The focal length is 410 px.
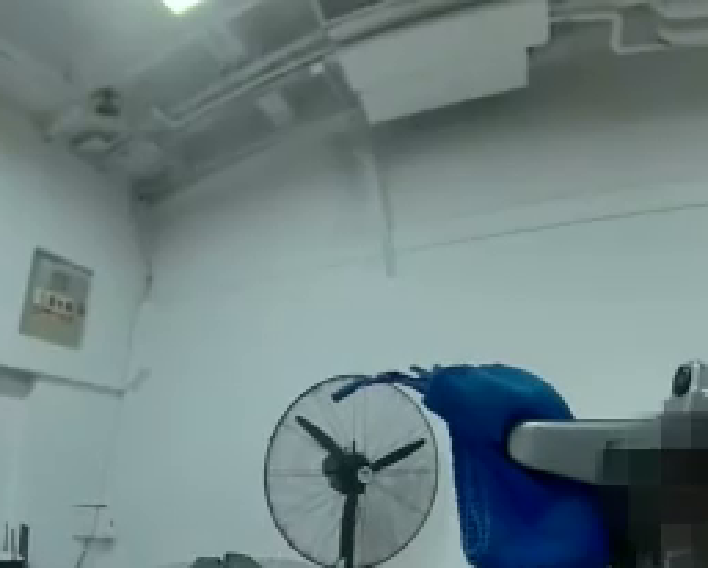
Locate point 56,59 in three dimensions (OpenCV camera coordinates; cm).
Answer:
(-157.8, -139.2, 189.6)

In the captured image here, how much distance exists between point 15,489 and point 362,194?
2636 millimetres

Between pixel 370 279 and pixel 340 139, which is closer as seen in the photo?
pixel 370 279

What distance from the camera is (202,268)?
2.68 meters

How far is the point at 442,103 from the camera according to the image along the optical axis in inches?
93.26

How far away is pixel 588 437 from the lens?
20.1 cm

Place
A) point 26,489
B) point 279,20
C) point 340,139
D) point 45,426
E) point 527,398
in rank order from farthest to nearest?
point 340,139
point 279,20
point 45,426
point 26,489
point 527,398

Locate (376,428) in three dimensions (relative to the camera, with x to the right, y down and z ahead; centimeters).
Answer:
(10.8, 58.4, 168.7)

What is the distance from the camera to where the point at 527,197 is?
2.19 metres

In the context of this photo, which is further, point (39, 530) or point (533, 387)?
point (39, 530)

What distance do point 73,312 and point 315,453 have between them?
5.926 feet

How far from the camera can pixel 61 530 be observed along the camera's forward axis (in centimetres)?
178.7

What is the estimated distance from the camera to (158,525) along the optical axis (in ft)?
6.54

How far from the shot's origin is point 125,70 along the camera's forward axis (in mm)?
2073

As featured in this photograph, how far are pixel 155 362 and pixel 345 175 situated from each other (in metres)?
1.71

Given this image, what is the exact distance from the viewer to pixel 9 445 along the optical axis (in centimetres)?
164.3

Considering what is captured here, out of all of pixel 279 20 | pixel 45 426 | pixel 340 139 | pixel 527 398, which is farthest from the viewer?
pixel 340 139

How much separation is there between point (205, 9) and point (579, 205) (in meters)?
2.06

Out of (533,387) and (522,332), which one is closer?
(533,387)

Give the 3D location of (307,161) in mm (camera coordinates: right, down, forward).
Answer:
(-279, -802, 2742)

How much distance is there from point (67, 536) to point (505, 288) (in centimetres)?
282.0

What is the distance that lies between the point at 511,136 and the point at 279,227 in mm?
1411

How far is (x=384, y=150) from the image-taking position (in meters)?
2.57
